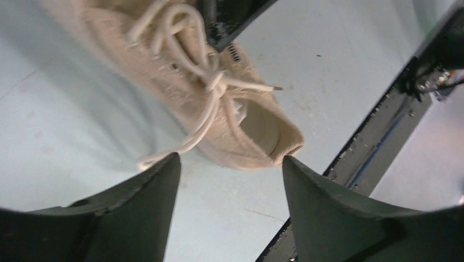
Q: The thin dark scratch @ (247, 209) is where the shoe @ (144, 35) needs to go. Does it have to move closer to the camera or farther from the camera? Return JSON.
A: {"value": "farther"}
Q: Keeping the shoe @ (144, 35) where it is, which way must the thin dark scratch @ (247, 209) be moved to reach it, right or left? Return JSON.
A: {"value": "left"}
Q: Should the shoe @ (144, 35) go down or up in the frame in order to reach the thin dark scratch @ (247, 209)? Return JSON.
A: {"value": "down"}
